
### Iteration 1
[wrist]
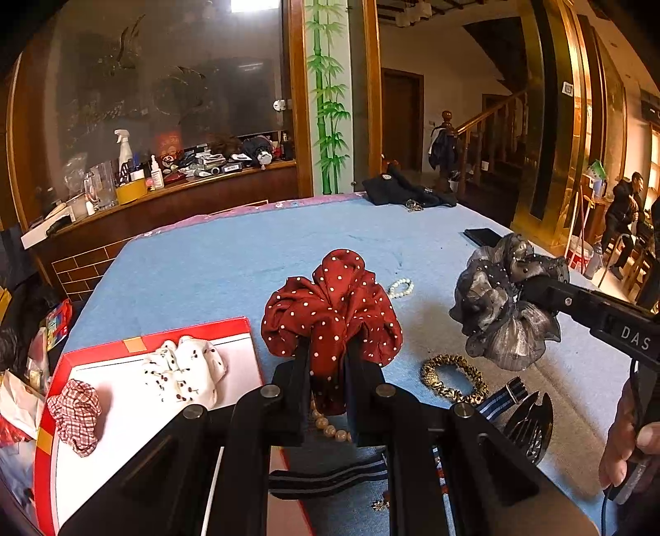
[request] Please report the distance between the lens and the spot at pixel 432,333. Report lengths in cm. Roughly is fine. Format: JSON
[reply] {"estimate_cm": 26}
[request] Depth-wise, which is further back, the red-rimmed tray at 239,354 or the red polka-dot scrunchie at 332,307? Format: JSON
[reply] {"estimate": "red-rimmed tray"}
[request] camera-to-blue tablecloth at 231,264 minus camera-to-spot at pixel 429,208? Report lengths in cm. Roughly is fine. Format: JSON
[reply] {"estimate_cm": -21}
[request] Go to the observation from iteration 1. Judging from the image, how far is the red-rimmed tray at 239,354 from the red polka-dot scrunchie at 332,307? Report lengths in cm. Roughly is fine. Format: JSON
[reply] {"estimate_cm": 16}

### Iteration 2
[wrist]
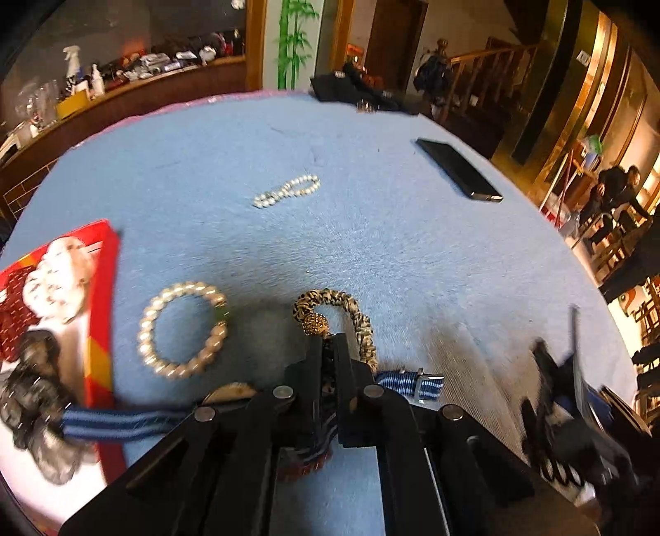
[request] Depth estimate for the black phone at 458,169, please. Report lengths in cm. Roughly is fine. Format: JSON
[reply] {"estimate_cm": 32}
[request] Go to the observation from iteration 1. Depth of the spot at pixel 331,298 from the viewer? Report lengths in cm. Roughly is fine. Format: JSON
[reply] {"estimate_cm": 12}

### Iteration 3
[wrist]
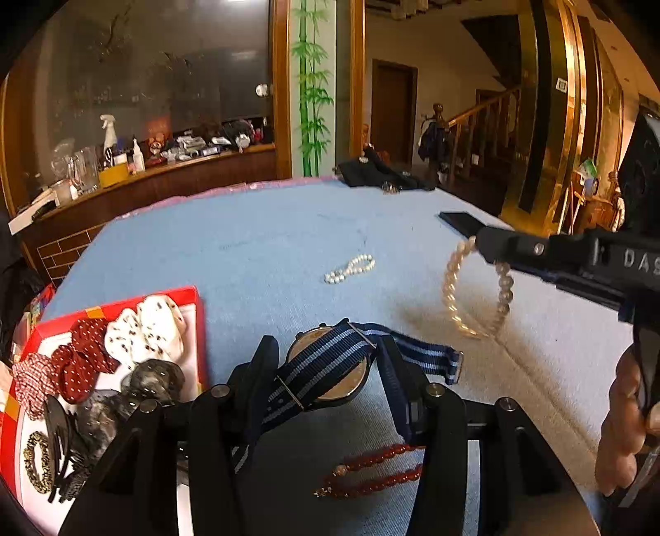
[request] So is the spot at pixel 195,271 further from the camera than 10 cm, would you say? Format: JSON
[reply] {"estimate": true}
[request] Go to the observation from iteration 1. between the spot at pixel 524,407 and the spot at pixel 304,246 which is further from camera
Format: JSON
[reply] {"estimate": "spot at pixel 304,246"}
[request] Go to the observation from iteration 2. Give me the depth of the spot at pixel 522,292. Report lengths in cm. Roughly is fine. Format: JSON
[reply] {"estimate_cm": 20}
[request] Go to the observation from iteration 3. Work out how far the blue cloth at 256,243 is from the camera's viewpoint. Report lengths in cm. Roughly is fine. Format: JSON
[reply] {"estimate_cm": 36}
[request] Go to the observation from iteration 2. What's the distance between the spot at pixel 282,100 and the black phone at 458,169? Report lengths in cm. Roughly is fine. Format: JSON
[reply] {"estimate_cm": 38}
